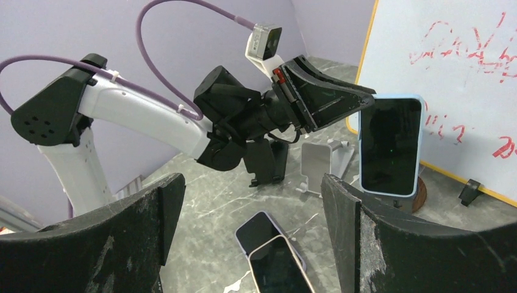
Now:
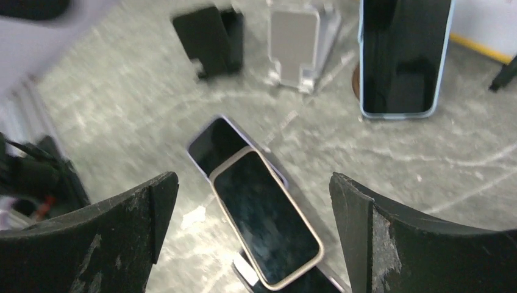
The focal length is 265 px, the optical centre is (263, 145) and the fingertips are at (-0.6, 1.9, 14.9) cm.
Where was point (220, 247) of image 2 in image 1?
out of view
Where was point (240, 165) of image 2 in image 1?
[272, 247]
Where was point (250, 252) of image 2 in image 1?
out of view
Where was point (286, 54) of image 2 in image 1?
[313, 171]
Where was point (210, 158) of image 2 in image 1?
[250, 241]
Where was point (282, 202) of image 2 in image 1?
[298, 277]
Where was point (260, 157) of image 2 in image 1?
[286, 242]
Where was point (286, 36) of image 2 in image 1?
[311, 159]
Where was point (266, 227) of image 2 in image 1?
out of view
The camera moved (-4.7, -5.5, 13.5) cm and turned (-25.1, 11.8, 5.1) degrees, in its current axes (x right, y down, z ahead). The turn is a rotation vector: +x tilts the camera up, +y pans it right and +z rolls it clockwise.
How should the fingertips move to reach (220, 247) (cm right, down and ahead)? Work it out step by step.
In image 1: out of view, so can't triangulate
Depth ≈ 32.6 cm
Right of the camera = (x - centre x) · depth / focal length = (220 - 263) · 32.6 / 265 = -5.3 cm
Down from the camera = (y - centre y) · depth / focal length = (247 - 145) · 32.6 / 265 = 12.5 cm
Offset = (right, down, depth) - fingertips = (-5.3, 12.5, 32.6) - (-0.6, 1.9, 14.9) = (-4.7, 10.6, 17.7) cm
Between the fingers? no
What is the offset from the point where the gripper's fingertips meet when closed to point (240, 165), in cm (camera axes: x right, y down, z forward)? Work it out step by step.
In image 1: (272, 247)
Lens distortion: small
Without the rotation = (272, 247) rotated by (25.1, -11.8, -5.1) degrees = (221, 128)
Shift in y = 128 - 165 = -37 px
Pixels from centre = 128 - 145 = -17 px
Depth = (focal length · move down - pixels from centre · move ahead) / shift = (265 · (-5.5) - (-17) · 13.5) / (-37) = (-1457.5 - (-229.5)) / (-37) = -1228 / (-37) = 33.2 cm
Right of the camera = (x - centre x) · depth / focal length = (240 - 263) · 33.2 / 265 = -2.9 cm
Down from the camera = (y - centre y) · depth / focal length = (165 - 145) · 33.2 / 265 = 2.5 cm
Offset = (right, down, depth) - fingertips = (-2.9, 2.5, 33.2) - (-0.6, 1.9, 14.9) = (-2.3, 0.6, 18.3) cm
Between the fingers? no
